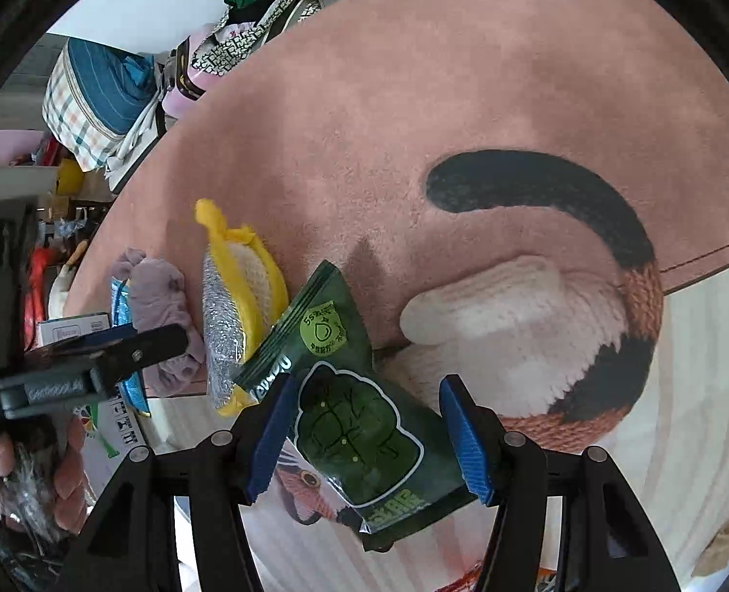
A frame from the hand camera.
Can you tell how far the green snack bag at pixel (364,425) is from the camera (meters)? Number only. 0.106
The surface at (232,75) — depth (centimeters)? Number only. 14.8
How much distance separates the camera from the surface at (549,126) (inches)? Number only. 3.7
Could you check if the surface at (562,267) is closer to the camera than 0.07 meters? no
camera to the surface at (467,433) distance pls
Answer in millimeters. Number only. 80
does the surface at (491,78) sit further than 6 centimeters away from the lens yes
